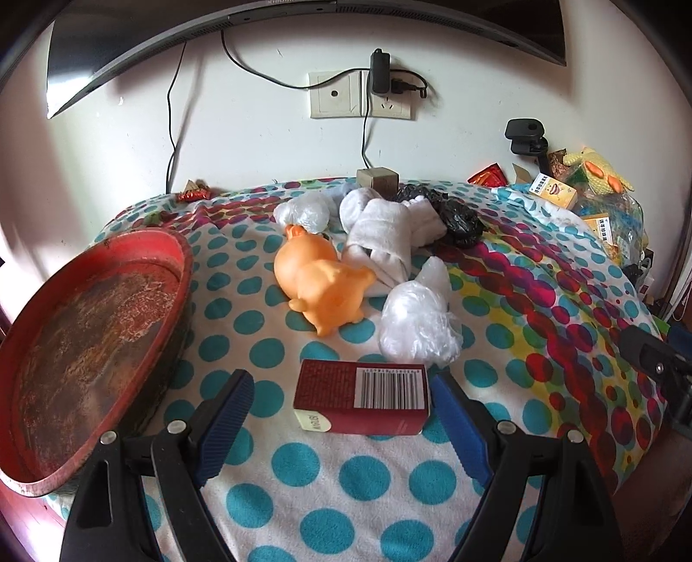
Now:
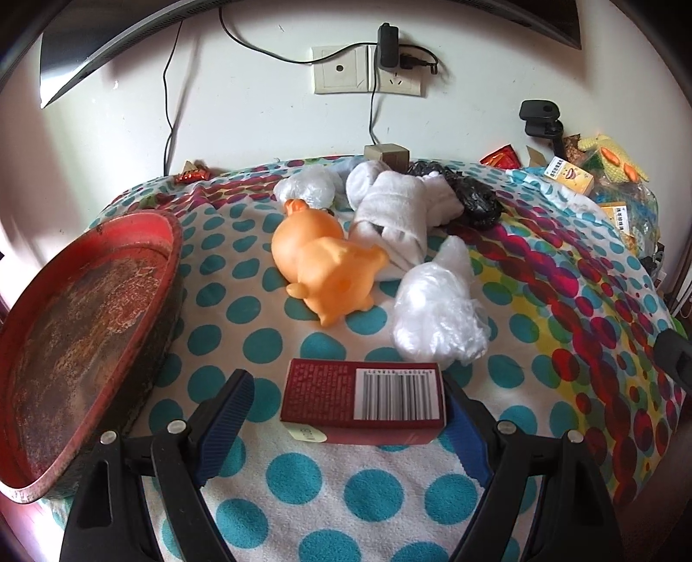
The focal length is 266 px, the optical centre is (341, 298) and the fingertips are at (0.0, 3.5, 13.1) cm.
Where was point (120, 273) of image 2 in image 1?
[129, 287]
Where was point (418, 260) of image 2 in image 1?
[402, 278]
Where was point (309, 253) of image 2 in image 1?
[307, 273]
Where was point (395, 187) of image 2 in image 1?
[382, 213]
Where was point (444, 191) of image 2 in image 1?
[428, 214]
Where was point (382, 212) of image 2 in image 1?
[370, 237]
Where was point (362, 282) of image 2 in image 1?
[353, 298]
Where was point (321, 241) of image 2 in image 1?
[318, 263]
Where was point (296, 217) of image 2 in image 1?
[295, 241]
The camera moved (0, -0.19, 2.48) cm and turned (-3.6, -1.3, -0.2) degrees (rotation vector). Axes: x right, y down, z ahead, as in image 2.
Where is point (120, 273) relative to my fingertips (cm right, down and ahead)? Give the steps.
Same point in image 1: (129, 287)
Lens distortion: too large to triangulate
Estimated depth ≈ 21.1 cm
Right of the camera ≈ -23.6 cm
Down from the camera ≈ -2.6 cm
From the fingertips = (right, down, depth) − fingertips = (-23.6, -2.6, 21.1) − (0.0, 3.5, 13.1) = (-23.6, -6.1, 8.0) cm
Between the fingers? no
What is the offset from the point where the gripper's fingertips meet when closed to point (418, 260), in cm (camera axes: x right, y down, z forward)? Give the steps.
Same point in image 1: (402, 278)
Lens distortion: small
Without the rotation = (402, 278) rotated by (3.6, 1.3, 0.2) degrees = (409, 261)
Shift in x = 409 − 418 = -9 px, too small to triangulate
Estimated depth ≈ 16.8 cm
Right of the camera ≈ 5.0 cm
Down from the camera ≈ -2.5 cm
From the fingertips = (right, down, depth) − fingertips = (5.0, -2.5, 16.8) − (0.0, 3.5, 13.1) = (5.0, -6.0, 3.7) cm
Between the fingers? no
